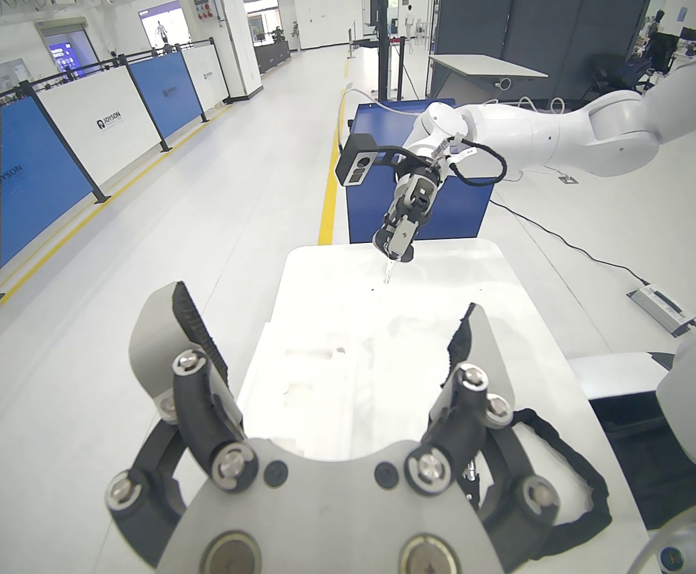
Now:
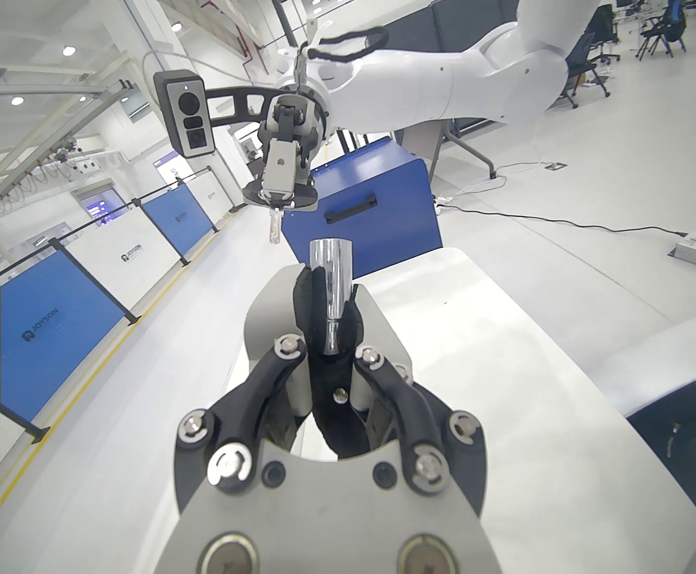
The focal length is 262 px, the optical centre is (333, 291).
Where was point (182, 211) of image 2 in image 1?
[172, 85]
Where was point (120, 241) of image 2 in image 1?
[98, 102]
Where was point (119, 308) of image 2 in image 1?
[88, 181]
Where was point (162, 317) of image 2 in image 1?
[137, 204]
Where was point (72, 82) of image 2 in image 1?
out of view
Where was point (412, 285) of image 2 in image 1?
[452, 265]
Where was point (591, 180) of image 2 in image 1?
[592, 206]
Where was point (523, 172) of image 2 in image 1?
[539, 174]
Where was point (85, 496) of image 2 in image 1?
[52, 371]
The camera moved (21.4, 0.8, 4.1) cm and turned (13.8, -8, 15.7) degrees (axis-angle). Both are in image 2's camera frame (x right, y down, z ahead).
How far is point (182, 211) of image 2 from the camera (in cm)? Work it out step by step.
Same point in image 1: (172, 85)
Lens distortion: too large to triangulate
Estimated depth ≈ 446.4 cm
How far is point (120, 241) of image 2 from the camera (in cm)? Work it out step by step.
Same point in image 1: (98, 102)
Lens distortion: too large to triangulate
Estimated depth ≈ 319.0 cm
